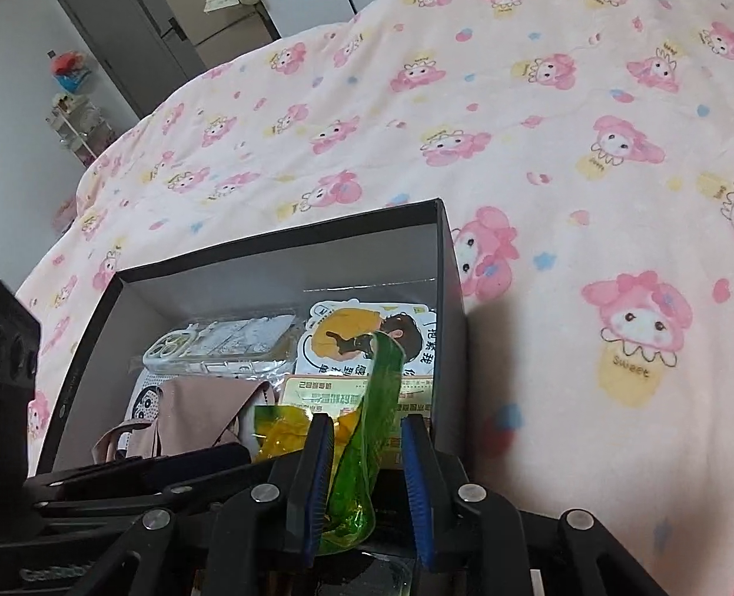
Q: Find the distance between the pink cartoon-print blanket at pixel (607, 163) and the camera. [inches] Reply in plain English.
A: The pink cartoon-print blanket at pixel (607, 163) sits 10.0 inches from the camera.
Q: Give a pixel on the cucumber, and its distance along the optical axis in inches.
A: I'd need a view that shows the cucumber, and this one doesn't.
